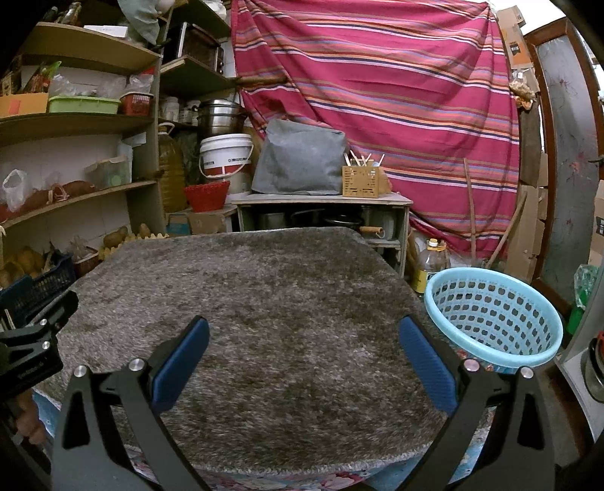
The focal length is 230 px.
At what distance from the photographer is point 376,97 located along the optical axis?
107.1 cm

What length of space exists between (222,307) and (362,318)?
0.630 feet

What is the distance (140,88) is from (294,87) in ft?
2.785

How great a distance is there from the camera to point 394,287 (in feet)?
1.078

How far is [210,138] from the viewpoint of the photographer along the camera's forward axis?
3.497 ft

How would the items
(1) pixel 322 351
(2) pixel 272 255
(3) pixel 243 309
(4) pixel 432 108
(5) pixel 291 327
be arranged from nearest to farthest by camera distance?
(1) pixel 322 351 < (5) pixel 291 327 < (3) pixel 243 309 < (2) pixel 272 255 < (4) pixel 432 108

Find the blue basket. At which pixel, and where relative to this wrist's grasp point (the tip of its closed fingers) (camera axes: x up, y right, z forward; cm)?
(491, 317), offset (-10.1, 37.1, 20.4)

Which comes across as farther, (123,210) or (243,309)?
(123,210)

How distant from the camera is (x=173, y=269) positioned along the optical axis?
0.443 m

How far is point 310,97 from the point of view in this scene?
1.129 metres

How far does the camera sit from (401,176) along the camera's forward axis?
1196mm

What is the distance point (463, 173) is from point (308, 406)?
4.918 feet

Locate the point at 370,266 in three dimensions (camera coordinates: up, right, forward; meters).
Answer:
(-0.032, 0.122, 0.410)

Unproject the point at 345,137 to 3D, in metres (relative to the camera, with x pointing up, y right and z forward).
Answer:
(0.488, 0.185, 0.935)

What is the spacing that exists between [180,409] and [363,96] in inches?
56.43

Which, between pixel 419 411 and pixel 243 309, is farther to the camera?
pixel 243 309

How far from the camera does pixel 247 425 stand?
14.1 cm

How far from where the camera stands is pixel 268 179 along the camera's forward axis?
1149mm
